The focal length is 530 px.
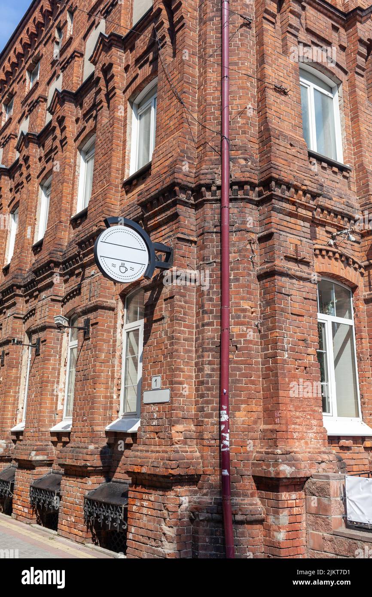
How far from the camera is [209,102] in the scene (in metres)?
7.88

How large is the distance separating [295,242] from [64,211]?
6271 millimetres

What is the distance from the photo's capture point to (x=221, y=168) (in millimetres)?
7441

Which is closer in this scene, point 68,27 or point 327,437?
point 327,437

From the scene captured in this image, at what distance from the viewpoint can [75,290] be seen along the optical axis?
35.5 feet

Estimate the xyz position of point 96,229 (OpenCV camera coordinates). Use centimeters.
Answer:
(-166, -128, 988)

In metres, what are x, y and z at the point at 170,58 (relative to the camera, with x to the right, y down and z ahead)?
(-0.25, -3.96, 8.74)

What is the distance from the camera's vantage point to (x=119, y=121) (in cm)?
1023

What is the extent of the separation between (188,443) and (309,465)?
154 cm

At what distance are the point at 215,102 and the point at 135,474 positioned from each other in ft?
17.8

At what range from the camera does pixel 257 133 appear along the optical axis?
7793 mm

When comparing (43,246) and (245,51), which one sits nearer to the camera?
(245,51)

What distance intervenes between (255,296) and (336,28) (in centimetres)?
583

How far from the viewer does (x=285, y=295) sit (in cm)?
709

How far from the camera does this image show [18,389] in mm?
13281

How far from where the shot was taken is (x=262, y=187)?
24.6ft

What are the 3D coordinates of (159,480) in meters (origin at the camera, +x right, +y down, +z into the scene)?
(-0.34, 2.30, 6.72)

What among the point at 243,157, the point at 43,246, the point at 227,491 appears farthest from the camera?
the point at 43,246

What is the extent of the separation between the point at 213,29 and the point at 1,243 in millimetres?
10005

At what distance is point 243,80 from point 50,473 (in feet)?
26.9

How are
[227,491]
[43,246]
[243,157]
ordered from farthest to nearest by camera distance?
1. [43,246]
2. [243,157]
3. [227,491]

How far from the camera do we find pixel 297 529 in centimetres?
633

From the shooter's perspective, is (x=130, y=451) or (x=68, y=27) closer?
(x=130, y=451)
